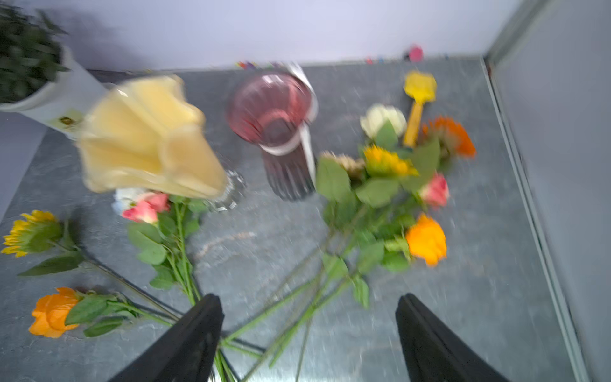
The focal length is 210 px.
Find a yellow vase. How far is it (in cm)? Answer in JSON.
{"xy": [143, 145], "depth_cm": 27.8}
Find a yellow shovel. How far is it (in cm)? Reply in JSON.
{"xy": [421, 85], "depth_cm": 47.7}
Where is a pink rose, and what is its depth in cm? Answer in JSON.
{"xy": [433, 193], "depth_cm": 35.9}
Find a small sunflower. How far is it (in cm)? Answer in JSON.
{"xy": [385, 163], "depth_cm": 35.5}
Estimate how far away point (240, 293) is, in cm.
38.6
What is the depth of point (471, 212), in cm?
39.9
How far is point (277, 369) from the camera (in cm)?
34.4
